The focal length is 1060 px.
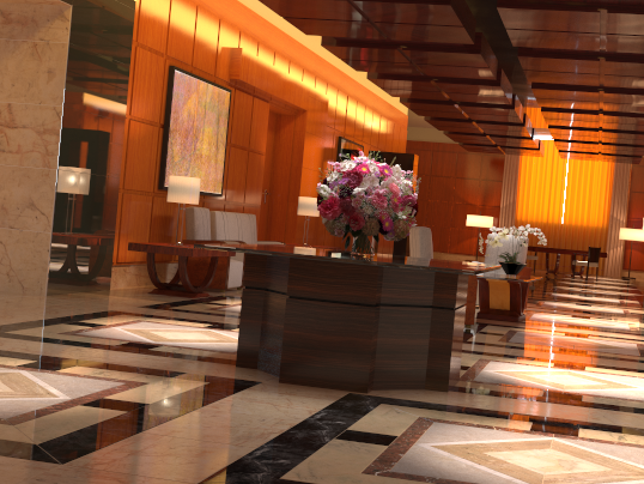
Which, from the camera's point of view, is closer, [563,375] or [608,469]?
[608,469]

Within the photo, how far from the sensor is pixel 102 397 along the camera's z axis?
17.0 ft

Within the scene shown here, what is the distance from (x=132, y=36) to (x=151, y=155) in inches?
58.3

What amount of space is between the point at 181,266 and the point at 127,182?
1.26 m

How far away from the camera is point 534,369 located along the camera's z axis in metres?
7.64

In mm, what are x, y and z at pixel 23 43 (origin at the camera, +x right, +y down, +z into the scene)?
(-2825, -1881, 10217)

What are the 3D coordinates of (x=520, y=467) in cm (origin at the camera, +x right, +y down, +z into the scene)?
(82, 93, 435)

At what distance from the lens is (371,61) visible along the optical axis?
15240 mm

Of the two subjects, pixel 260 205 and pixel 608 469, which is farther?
pixel 260 205

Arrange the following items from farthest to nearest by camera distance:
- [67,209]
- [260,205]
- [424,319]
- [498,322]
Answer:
[260,205]
[498,322]
[67,209]
[424,319]

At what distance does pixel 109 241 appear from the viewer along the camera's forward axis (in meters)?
11.3

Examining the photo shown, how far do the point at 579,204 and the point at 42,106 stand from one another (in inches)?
971

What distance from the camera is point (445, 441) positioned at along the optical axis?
4.77 m

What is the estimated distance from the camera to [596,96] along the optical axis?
16.5 meters

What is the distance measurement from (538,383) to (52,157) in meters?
5.39

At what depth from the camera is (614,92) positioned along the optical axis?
52.7 ft

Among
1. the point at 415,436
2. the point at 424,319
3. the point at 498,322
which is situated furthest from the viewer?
the point at 498,322

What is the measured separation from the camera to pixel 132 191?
11898 mm

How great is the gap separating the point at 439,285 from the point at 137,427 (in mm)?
2291

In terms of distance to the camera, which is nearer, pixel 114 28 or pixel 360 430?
pixel 360 430

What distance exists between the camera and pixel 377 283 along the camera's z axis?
5.93 m

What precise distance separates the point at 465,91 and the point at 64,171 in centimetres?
890

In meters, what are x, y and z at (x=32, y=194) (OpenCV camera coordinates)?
(-2.72, -0.45, 10.19)
